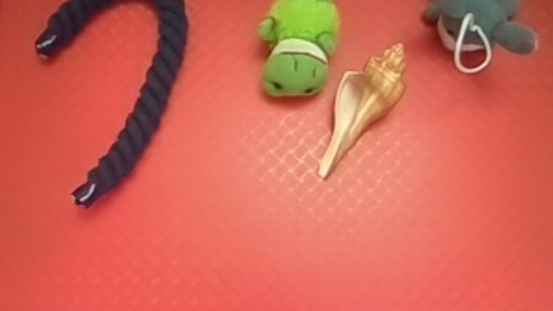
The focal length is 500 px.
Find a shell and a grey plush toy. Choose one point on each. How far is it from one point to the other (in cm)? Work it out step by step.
Shell: pixel (366, 110), depth ≈ 30.2 cm
Grey plush toy: pixel (478, 14), depth ≈ 29.0 cm
Offset in the image plane ≈ 8.6 cm
Depth offset = 30.2 - 29.0 = 1.2 cm
Straight-line distance = √(offset in the image plane² + depth offset²) = √(8.6² + 1.2²) = 8.7 cm
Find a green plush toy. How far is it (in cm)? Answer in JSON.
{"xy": [298, 49], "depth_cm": 29.6}
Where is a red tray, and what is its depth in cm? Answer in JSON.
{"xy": [281, 280], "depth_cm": 30.3}
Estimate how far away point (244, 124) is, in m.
0.31
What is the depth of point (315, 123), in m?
0.31
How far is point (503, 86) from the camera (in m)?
0.32
